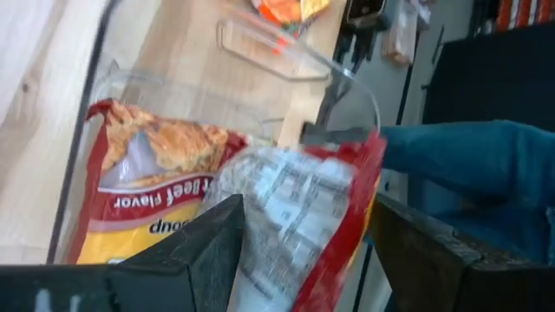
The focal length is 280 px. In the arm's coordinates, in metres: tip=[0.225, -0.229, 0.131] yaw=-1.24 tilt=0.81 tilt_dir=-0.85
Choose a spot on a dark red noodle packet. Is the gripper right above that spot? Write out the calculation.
Dark red noodle packet: at (295, 195)
Going straight down, the gripper lands at: (199, 183)
Gap right in the image ~ -0.011 m, ignoring height (the point only appears right of the landing spot because of the viewpoint)
Gap up in the image ~ 0.008 m, ignoring height (the point only appears below the landing spot because of the viewpoint)
Image right, in the arm's axes = (cos(yaw), sin(yaw)) = (cos(-1.24), sin(-1.24)) = (0.325, -0.946)
Image up, in the arm's axes = (-sin(yaw), cos(yaw)) = (0.946, 0.325)
Move = gap right * image right + gap up * image up = -0.011 * (0.325, -0.946) + 0.008 * (0.946, 0.325) = (0.004, 0.013) m
Target = tip + move = (0.225, -0.229) + (0.004, 0.013) = (0.229, -0.216) m
Length of the move = sqrt(0.004**2 + 0.013**2) = 0.014 m
Lined up (within 0.02 m)? 0.014 < 0.02, so yes
